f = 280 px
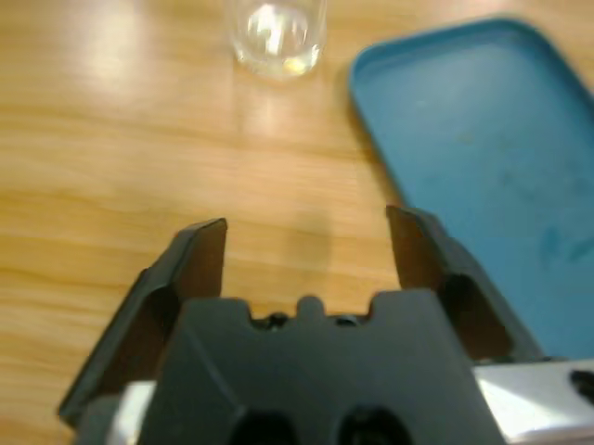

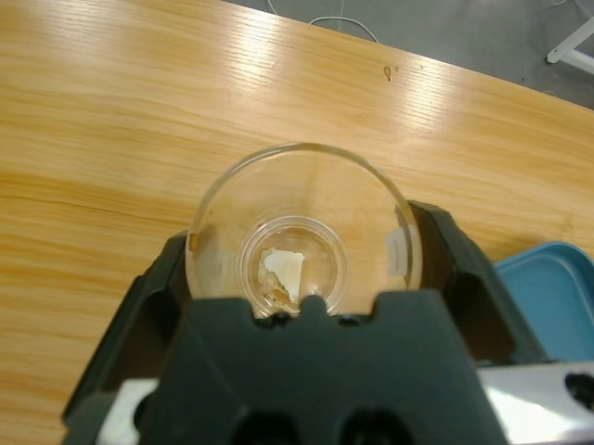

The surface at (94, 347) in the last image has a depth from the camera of 14 centimeters.
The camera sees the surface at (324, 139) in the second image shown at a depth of 18 centimeters.
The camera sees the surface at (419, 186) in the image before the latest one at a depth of 17 centimeters.
